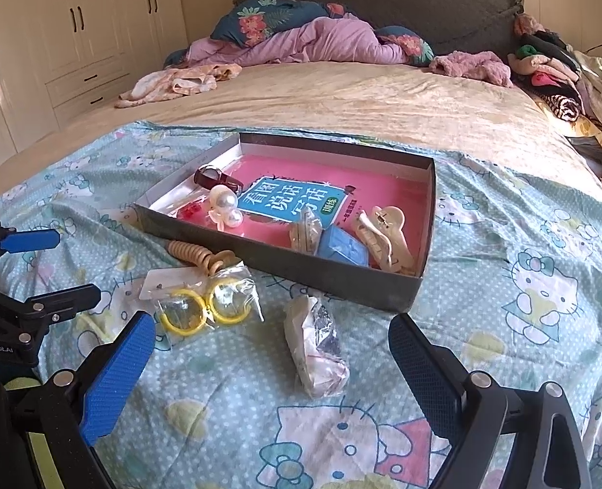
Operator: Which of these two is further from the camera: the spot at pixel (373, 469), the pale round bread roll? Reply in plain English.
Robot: I can't spot any pale round bread roll.
Operator: At which pixel can you see the blue title panel, and how far away, in inches?
Robot: (289, 201), 13.5 in
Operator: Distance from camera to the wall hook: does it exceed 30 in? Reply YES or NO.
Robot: I don't see any wall hook in this image.
Operator: How far does the spot at pixel (373, 109) sit from the spot at pixel (93, 262)? Reply in plain English.
Robot: Measured point to point, the spot at pixel (93, 262) and the spot at pixel (373, 109) are 25.0 in apart.
